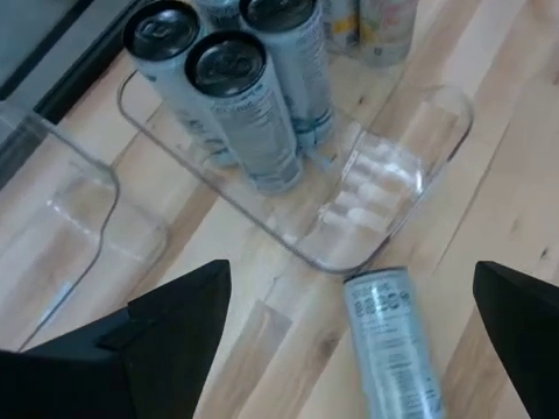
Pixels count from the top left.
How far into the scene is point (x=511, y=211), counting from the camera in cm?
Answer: Point (x=511, y=211) sits about 33.3 cm away.
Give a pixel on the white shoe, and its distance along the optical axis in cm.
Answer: I can't tell, because I don't see any white shoe.
